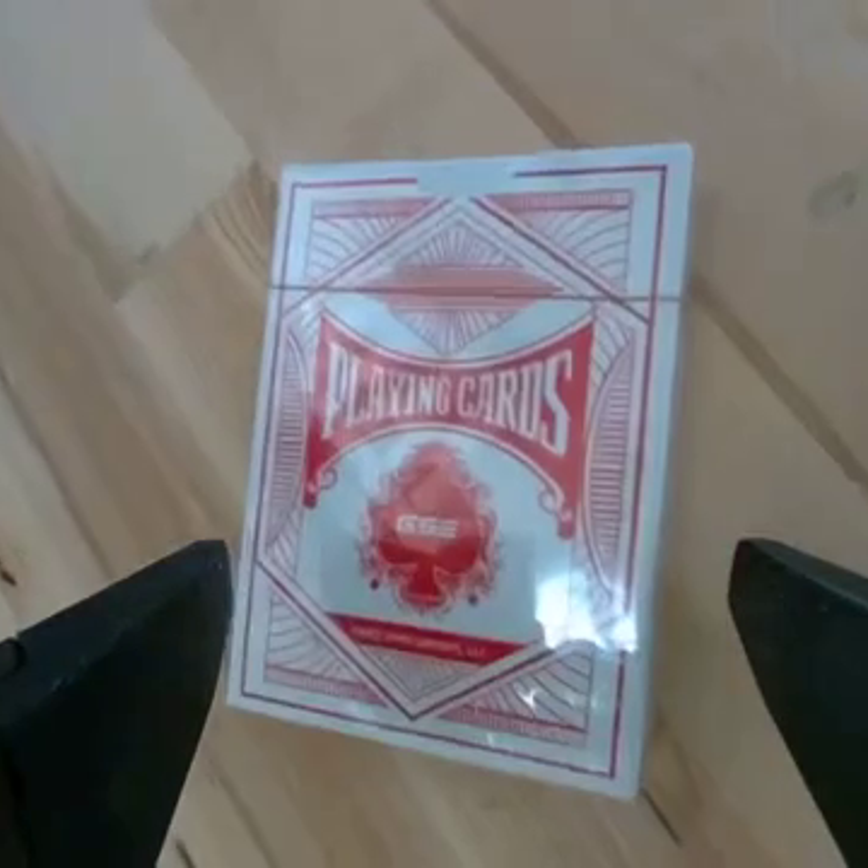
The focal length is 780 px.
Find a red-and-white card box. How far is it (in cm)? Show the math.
Pixel: (468, 399)
Edges: (431, 754), (489, 159)
Span in pixels = sqrt((489 - 431)**2 + (754 - 159)**2) = 598 px
Physical span ~ 9.1 cm
Depth = focal length * physical span / span in pixels = 780 * 9.1 / 598 = 11.9 cm
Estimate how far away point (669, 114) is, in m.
0.127
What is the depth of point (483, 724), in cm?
11.5
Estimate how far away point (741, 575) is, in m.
0.105
